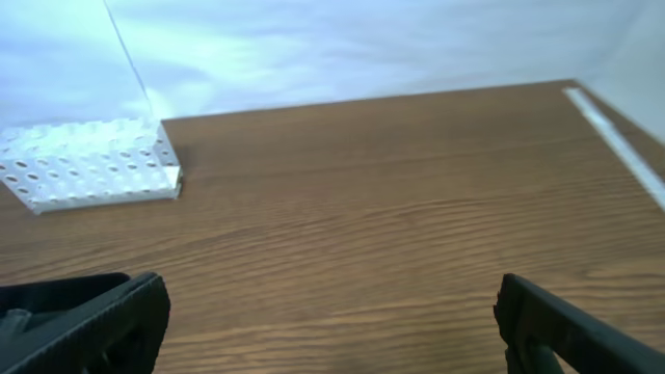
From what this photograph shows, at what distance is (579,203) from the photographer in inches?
16.83

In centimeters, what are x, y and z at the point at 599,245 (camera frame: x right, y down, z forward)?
(30.2, 6.2, 38.1)

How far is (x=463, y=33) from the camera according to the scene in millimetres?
551

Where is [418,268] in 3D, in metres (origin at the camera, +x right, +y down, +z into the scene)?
(0.091, 0.083, 0.363)

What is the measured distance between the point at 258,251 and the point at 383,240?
143mm

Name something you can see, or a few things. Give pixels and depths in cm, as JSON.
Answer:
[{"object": "rack", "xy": [88, 164], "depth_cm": 39.1}]

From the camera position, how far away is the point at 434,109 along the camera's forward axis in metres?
0.582

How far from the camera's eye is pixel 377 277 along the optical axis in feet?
1.171

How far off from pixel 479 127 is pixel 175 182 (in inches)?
18.25

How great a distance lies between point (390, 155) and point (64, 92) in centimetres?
50.4

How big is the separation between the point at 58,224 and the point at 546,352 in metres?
0.514

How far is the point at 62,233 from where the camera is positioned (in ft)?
1.331

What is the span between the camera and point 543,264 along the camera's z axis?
1.197ft

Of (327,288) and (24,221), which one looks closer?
(327,288)

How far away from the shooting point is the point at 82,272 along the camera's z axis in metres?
0.364

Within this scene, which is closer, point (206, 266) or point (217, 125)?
point (206, 266)

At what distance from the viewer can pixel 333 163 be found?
48.7 cm

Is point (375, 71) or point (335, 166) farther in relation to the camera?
point (375, 71)
